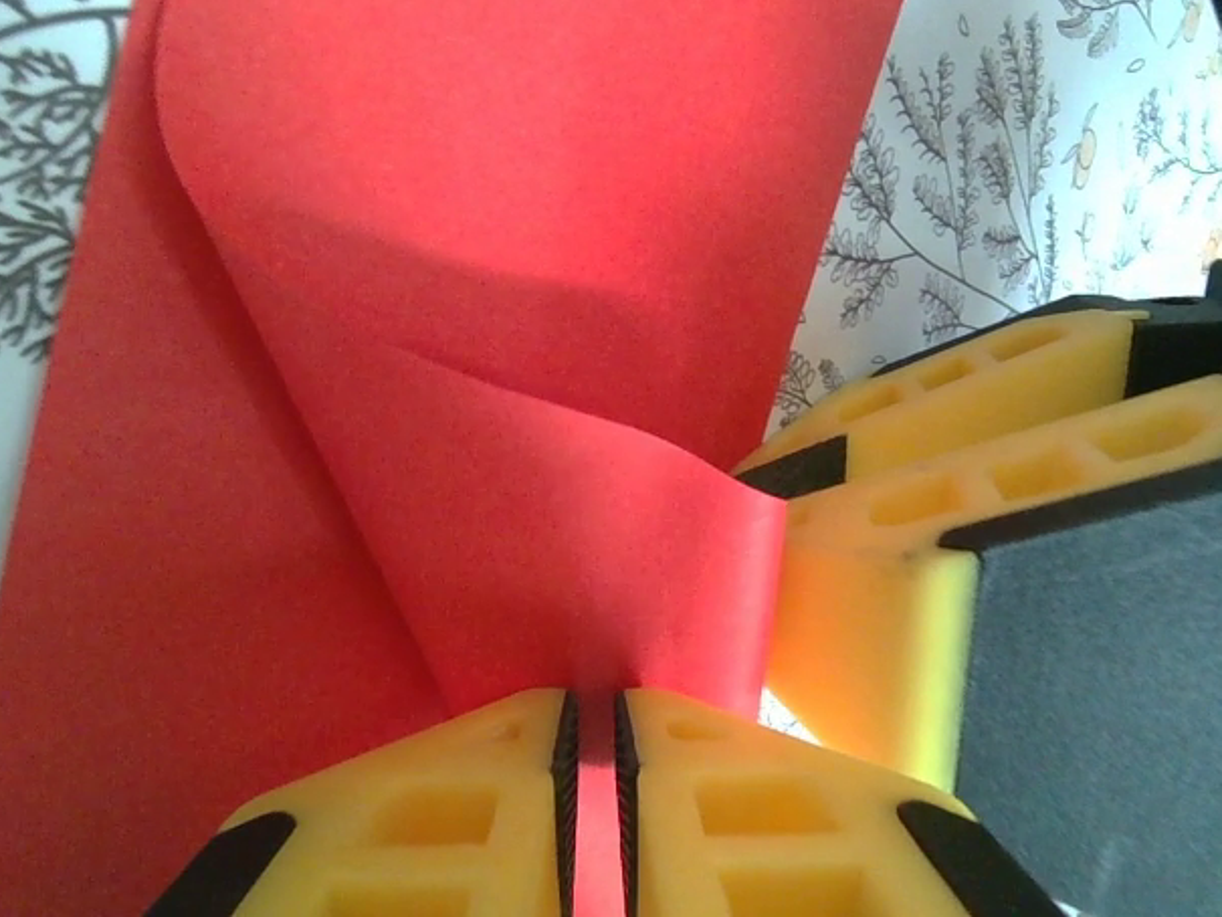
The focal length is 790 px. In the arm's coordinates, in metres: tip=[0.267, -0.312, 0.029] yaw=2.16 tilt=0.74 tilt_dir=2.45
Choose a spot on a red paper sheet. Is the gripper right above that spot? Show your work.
Red paper sheet: pixel (451, 229)
Spot straight below the gripper: (597, 721)
Gap right in the image: about -0.009 m
Gap up in the image: about 0.057 m
Image right, in the arm's axes = (cos(yaw), sin(yaw)) = (cos(2.16), sin(2.16)) = (-0.556, 0.831)
Image up, in the arm's axes = (-sin(yaw), cos(yaw)) = (-0.831, -0.556)
Move = gap right * image right + gap up * image up = -0.009 * (-0.556, 0.831) + 0.057 * (-0.831, -0.556) = (-0.042, -0.039) m
Goal = tip + move = (0.267, -0.312) + (-0.042, -0.039) = (0.225, -0.351) m
Distance to move = sqrt((-0.042)^2 + (-0.039)^2) = 0.057 m
Lined up (within 0.02 m)? 0.057 >= 0.02, so no
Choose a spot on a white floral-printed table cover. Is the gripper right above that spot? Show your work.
White floral-printed table cover: pixel (1035, 164)
Spot straight below the gripper: (597, 721)
Gap right in the image: about 0.136 m
Gap up in the image: about 0.068 m
Image right, in the arm's axes = (cos(yaw), sin(yaw)) = (cos(2.16), sin(2.16)) = (-0.556, 0.831)
Image up, in the arm's axes = (-sin(yaw), cos(yaw)) = (-0.831, -0.556)
Move = gap right * image right + gap up * image up = 0.136 * (-0.556, 0.831) + 0.068 * (-0.831, -0.556) = (-0.132, 0.075) m
Goal = tip + move = (0.267, -0.312) + (-0.132, 0.075) = (0.135, -0.237) m
Distance to move = sqrt((-0.132)^2 + 0.075^2) = 0.152 m
Lined up (within 0.02 m)? 0.152 >= 0.02, so no
